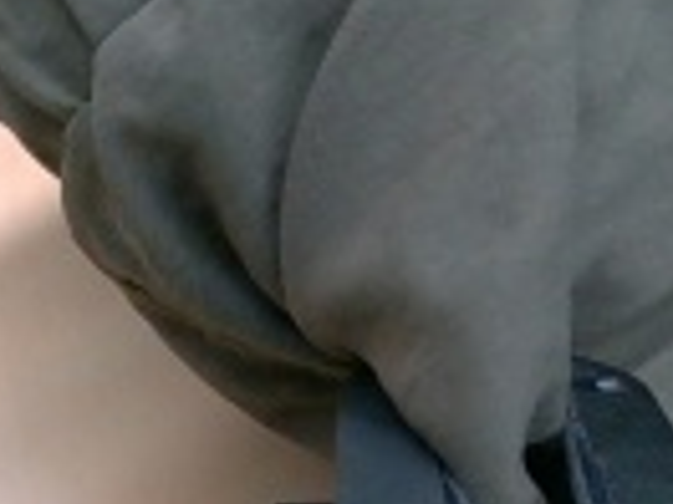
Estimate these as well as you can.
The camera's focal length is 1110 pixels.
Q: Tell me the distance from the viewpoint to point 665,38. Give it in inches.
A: I'd estimate 4.3 inches.
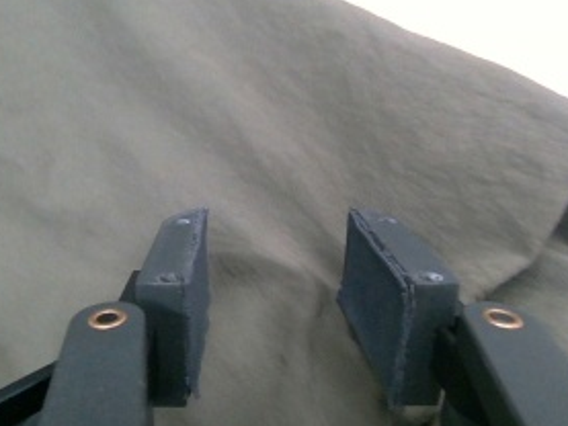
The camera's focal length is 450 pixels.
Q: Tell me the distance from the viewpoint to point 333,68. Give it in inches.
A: I'd estimate 5.4 inches.
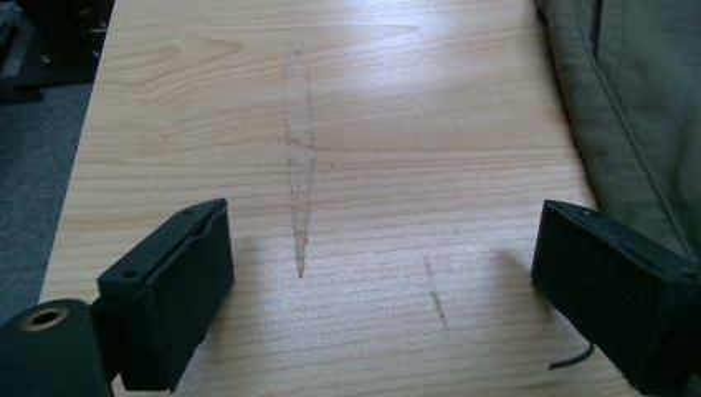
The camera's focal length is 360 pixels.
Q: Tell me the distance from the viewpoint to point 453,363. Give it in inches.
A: I'd estimate 3.6 inches.
